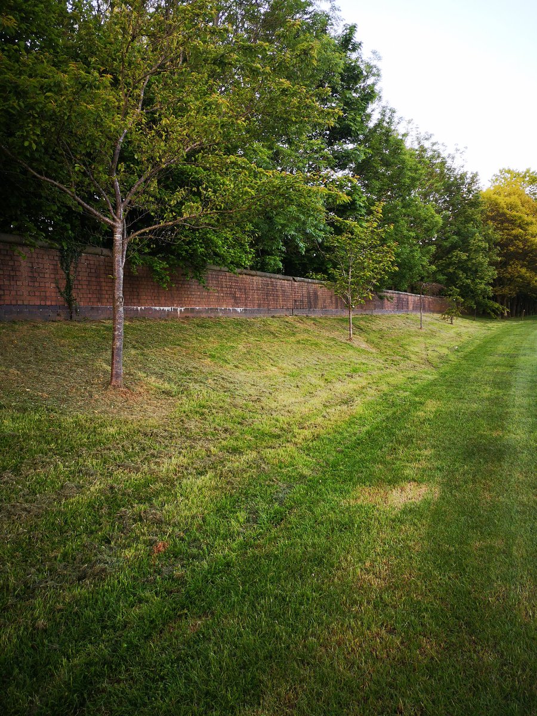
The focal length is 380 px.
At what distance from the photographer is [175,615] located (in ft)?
6.95

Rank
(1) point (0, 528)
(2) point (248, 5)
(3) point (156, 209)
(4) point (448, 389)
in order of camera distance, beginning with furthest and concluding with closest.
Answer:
(2) point (248, 5), (4) point (448, 389), (3) point (156, 209), (1) point (0, 528)

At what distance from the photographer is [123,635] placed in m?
1.97

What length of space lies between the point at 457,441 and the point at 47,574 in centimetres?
446

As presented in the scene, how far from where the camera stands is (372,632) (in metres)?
1.95

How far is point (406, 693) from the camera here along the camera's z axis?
1.63 meters

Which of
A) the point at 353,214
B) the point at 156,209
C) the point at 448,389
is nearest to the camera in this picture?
the point at 156,209

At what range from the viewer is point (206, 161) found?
227 inches

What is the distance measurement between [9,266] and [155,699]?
7896mm

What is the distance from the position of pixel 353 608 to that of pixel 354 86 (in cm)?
2453

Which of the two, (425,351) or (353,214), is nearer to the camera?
(425,351)

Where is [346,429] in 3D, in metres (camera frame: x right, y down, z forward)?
(1.11, 1.01, 5.38)

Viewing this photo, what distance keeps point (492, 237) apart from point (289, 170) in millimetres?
32727

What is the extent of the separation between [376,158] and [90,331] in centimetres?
2024

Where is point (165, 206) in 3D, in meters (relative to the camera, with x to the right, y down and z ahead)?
(-1.78, -2.62, 6.56)

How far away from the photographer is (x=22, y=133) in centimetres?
432

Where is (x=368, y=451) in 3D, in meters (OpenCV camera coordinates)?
(1.20, 1.13, 4.55)

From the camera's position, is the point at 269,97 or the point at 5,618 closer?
the point at 5,618

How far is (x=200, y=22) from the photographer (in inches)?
205

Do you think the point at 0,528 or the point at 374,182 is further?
the point at 374,182

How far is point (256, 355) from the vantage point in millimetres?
8883

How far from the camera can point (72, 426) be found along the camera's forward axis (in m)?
4.20

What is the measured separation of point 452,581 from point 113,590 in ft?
6.71
